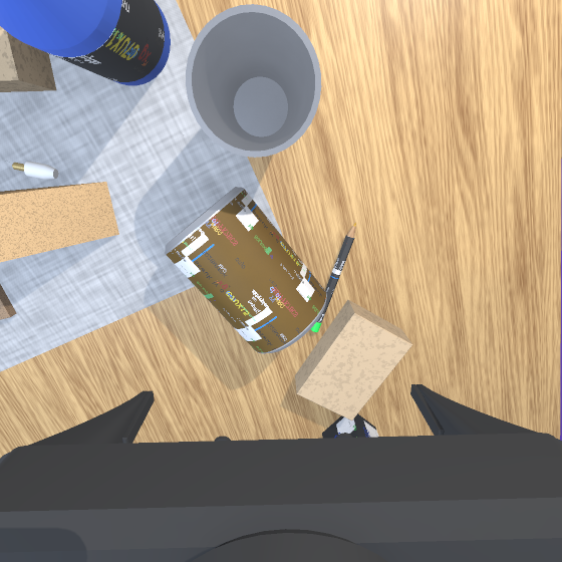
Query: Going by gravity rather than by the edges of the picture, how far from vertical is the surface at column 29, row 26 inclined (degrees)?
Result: 32 degrees
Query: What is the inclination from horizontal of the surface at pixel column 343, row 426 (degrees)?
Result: 90 degrees
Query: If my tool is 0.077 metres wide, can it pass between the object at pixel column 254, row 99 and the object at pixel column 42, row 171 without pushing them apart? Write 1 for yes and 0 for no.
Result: 1
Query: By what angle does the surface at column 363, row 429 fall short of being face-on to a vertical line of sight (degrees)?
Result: 90 degrees
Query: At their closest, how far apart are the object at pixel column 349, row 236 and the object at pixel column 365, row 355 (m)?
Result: 0.007 metres
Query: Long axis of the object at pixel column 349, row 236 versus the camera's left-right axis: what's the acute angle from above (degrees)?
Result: 73 degrees
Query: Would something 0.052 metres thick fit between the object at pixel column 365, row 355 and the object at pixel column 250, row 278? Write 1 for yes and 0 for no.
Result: 0
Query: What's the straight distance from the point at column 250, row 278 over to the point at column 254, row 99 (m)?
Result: 0.135 metres
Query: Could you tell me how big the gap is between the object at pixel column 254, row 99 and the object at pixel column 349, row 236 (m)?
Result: 0.091 metres
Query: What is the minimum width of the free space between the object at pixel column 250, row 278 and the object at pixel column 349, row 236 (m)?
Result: 0.015 metres
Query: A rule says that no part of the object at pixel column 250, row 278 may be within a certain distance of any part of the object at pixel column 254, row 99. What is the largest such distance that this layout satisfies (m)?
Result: 0.029 metres
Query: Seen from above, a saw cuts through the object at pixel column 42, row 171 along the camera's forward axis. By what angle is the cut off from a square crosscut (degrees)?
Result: 11 degrees
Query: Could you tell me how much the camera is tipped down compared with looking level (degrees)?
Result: 70 degrees
